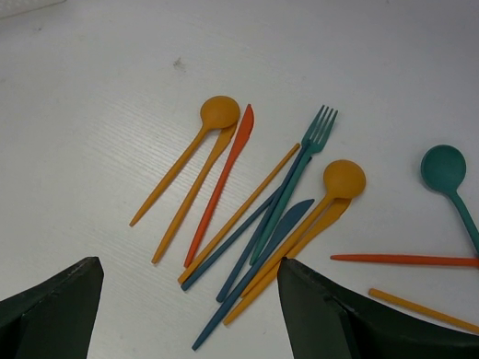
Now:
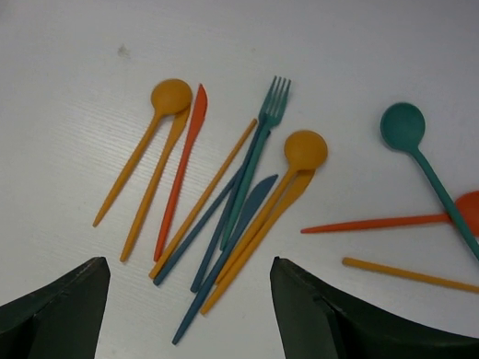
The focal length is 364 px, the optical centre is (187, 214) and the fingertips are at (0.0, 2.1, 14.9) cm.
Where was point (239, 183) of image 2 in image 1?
[275, 203]
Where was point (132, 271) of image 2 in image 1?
[162, 273]
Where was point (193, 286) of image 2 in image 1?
[219, 296]
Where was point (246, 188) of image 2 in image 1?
[281, 208]
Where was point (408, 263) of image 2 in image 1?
[434, 303]
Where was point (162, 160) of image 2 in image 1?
[204, 171]
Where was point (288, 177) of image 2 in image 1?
[324, 203]
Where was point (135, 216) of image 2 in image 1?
[171, 222]
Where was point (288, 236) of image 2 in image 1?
[318, 260]
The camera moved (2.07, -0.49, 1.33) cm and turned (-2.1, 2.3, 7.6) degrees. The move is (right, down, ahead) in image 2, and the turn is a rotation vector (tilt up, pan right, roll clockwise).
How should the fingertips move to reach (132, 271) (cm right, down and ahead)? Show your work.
In image 1: (162, 273)
Lens distortion: small
With the camera's turn undone = (162, 273) rotated by (2.1, -2.3, -7.6) degrees = (155, 263)
Disparity in x = 155 - 132 = 23 px
Pixels from centre = 155 - 187 = -32 px
Depth = (focal length · move right - pixels from centre · move ahead) / disparity = (364 · 2.07 - (-32) · 1.33) / 23 = (753.48 - (-42.56)) / 23 = 796.04 / 23 = 34.6 cm
Right of the camera = (x - centre x) · depth / focal length = (132 - 187) · 34.6 / 364 = -5.2 cm
Down from the camera = (y - centre y) · depth / focal length = (271 - 214) · 34.6 / 364 = 5.4 cm
From the fingertips = (right, down, depth) - fingertips = (-5.2, 5.4, 34.6) - (0.0, 2.1, 14.9) = (-5.2, 3.3, 19.7) cm
Would closing now pinch that exact spot? no
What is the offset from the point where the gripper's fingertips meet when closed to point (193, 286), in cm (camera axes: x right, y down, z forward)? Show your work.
In image 1: (219, 296)
Lens distortion: small
With the camera's turn undone = (219, 296) rotated by (2.1, -2.3, -7.6) degrees = (214, 278)
Disparity in x = 214 - 193 = 21 px
Pixels from centre = 214 - 187 = 27 px
Depth = (focal length · move right - pixels from centre · move ahead) / disparity = (364 · 2.07 - 27 · 1.33) / 21 = (753.48 - 35.91) / 21 = 717.57 / 21 = 34.2 cm
Right of the camera = (x - centre x) · depth / focal length = (193 - 187) · 34.2 / 364 = 0.6 cm
Down from the camera = (y - centre y) · depth / focal length = (286 - 214) · 34.2 / 364 = 6.8 cm
From the fingertips = (right, down, depth) - fingertips = (0.6, 6.8, 34.2) - (0.0, 2.1, 14.9) = (0.6, 4.7, 19.3) cm
Would closing now pinch that exact spot? no
